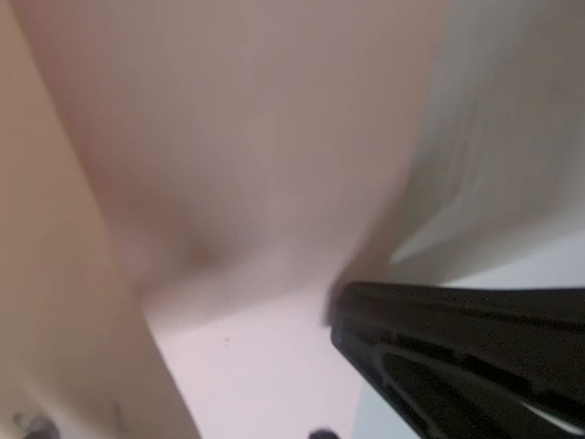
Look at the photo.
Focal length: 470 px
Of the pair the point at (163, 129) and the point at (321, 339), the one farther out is the point at (321, 339).
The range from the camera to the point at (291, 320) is 0.132 metres.
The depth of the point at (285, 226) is 0.115 metres.
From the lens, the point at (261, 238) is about 0.113 metres away.
